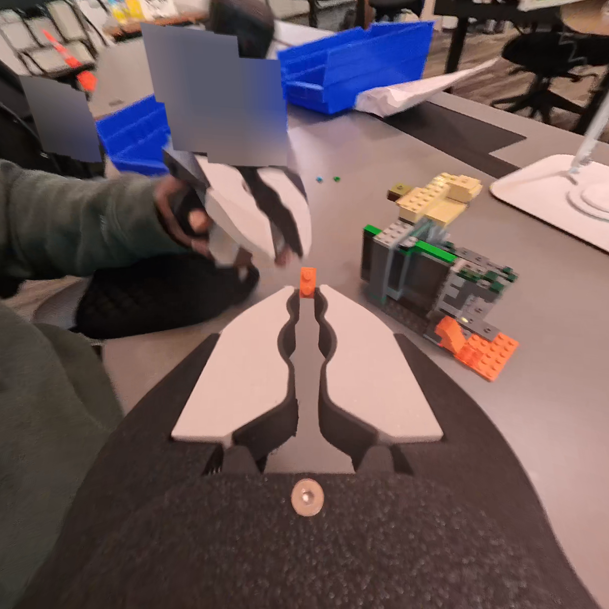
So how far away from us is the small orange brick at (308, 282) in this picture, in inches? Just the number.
5.5
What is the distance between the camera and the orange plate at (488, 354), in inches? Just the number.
9.1
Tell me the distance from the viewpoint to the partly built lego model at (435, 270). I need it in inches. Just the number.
8.9
